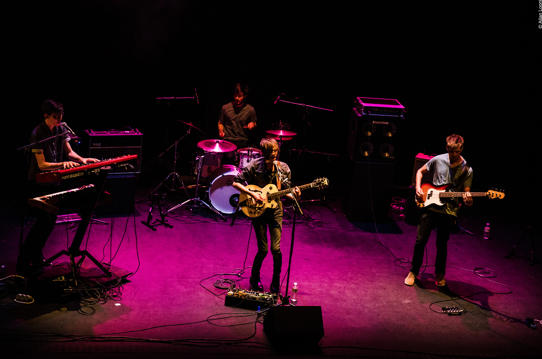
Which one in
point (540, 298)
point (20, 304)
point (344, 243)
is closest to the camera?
point (20, 304)

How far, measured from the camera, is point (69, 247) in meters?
5.27

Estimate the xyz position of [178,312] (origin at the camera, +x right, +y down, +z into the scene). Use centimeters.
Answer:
(-91, 131, 494)

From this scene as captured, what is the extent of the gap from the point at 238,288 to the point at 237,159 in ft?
9.93

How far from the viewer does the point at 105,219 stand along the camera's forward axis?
739cm

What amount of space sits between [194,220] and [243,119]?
214cm

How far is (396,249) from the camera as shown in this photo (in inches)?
278

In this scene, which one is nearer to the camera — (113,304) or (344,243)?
(113,304)

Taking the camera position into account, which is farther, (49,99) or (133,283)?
(49,99)

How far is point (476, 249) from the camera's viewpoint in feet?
23.9

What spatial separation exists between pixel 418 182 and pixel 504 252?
7.37 feet

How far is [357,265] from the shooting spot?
642cm

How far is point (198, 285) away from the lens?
556 cm

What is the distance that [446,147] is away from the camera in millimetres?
7142

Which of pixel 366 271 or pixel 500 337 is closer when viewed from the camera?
pixel 500 337

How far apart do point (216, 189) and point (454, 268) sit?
3660mm

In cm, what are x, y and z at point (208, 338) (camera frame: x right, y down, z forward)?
(-56, 144, 454)

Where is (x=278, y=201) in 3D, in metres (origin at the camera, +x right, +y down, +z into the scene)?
(0.08, 0.23, 5.26)

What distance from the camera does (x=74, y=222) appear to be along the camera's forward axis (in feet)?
23.3

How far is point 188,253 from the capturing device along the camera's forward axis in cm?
641

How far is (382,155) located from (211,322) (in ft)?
14.2

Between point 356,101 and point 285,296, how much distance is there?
410 cm

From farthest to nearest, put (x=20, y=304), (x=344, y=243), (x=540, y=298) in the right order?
(x=344, y=243)
(x=540, y=298)
(x=20, y=304)
